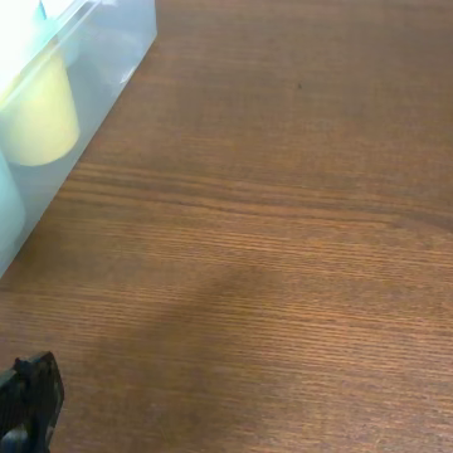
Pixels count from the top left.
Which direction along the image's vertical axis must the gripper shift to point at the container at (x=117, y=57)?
Shift up.

